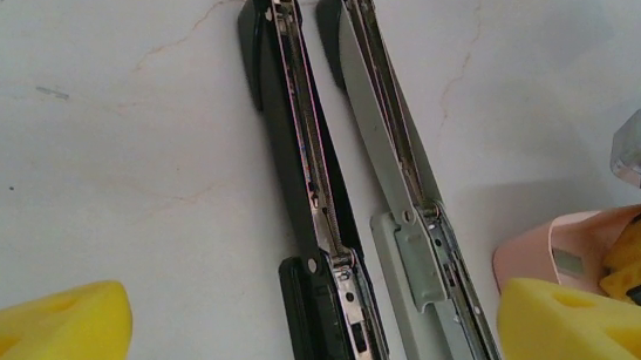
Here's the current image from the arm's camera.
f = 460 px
> Do you know how far the fingertips are from the shallow pink tray at (x=580, y=237) (cm)? Roughly is fine. Number only.
28
